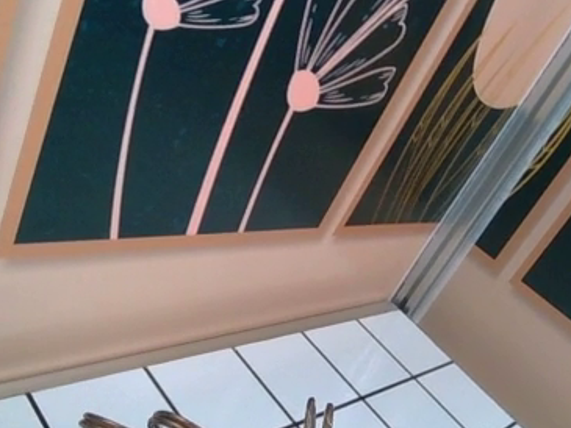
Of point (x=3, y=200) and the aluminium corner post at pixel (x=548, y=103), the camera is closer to point (x=3, y=200).
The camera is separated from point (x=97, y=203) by 42 cm.
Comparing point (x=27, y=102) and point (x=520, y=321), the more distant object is point (x=520, y=321).
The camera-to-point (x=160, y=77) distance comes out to 39 cm.
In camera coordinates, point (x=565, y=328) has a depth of 74 cm.
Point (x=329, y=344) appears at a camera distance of 66 cm.
